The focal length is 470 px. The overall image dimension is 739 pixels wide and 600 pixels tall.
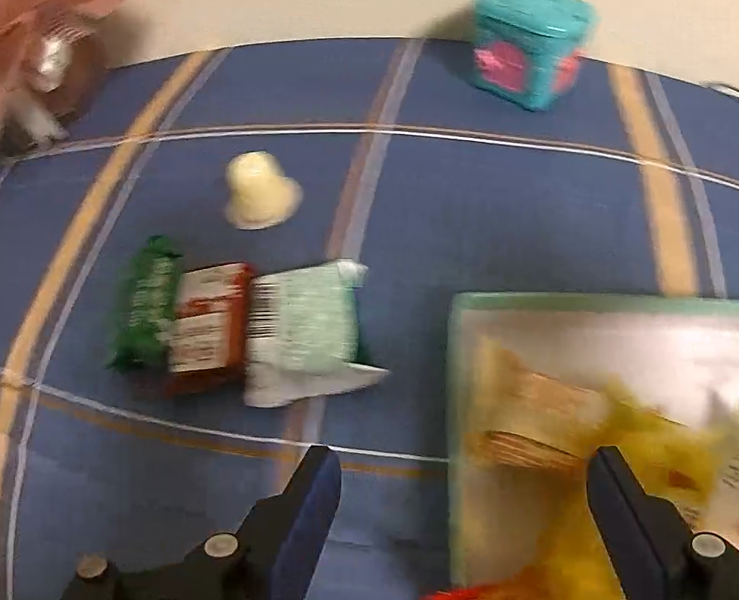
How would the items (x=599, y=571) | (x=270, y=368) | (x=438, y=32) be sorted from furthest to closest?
(x=438, y=32)
(x=270, y=368)
(x=599, y=571)

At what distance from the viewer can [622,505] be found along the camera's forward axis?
7.7 centimetres

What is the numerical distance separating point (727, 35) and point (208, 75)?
0.519 metres

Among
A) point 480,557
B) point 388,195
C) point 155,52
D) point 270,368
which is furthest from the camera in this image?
point 155,52

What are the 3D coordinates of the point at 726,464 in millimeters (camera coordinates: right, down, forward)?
(166, 78, 162)

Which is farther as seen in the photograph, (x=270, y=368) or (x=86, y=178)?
(x=86, y=178)

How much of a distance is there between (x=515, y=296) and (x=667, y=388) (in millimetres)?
102

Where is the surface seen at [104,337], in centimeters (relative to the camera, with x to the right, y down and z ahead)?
(-17.4, 2.0, 26.7)

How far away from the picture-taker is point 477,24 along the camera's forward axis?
30.5 centimetres

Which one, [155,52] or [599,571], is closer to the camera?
[599,571]

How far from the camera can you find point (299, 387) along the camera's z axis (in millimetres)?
220

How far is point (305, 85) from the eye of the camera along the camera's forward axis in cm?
37.7

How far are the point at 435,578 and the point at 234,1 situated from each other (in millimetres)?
514

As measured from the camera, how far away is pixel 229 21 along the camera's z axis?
41.6cm

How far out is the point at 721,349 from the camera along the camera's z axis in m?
0.217

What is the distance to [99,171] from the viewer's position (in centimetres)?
35.6

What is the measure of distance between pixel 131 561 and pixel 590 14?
18.49 inches

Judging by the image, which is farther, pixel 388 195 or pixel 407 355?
pixel 388 195

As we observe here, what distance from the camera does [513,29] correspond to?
0.285 meters

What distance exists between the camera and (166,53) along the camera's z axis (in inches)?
17.77

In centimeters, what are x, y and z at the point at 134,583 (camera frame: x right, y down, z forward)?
(-4.7, 5.1, 6.8)

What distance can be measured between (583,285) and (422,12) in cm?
31.3

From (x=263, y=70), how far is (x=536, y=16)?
0.252m
